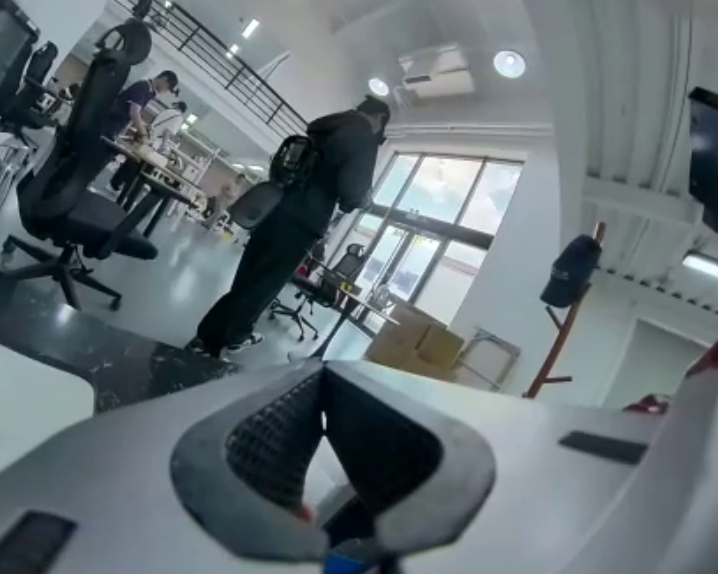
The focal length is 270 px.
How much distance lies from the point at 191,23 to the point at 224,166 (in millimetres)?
3370

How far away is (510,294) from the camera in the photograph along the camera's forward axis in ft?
12.642

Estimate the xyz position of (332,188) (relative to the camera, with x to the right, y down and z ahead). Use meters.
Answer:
(-0.119, -0.460, 1.180)

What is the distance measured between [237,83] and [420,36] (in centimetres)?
391.9

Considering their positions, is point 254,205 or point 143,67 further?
point 143,67

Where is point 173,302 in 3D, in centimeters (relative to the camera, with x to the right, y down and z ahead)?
(-130.3, 16.5, 165.5)

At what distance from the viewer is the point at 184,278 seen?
215.5cm

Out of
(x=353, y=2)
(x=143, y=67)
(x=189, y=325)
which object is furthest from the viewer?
(x=353, y=2)

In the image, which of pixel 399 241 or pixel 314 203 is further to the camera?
pixel 399 241

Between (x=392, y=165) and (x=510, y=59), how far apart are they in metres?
3.527

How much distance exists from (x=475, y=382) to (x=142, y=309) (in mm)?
3965

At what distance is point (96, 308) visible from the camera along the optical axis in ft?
3.202

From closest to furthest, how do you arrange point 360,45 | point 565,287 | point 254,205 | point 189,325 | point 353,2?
1. point 565,287
2. point 254,205
3. point 189,325
4. point 353,2
5. point 360,45

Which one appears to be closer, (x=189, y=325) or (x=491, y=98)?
(x=189, y=325)

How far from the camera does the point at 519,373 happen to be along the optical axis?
11.462 ft

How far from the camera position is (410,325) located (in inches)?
151.06

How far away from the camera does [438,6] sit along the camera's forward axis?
2943 millimetres

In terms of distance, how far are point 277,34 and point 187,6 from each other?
2.262 m

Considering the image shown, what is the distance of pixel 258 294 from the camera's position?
4.046 feet

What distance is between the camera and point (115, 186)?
248.4 centimetres

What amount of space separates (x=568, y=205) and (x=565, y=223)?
0.978 feet

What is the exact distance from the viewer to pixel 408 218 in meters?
5.479

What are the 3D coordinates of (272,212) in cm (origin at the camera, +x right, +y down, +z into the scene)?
(-40.1, -33.8, 115.7)
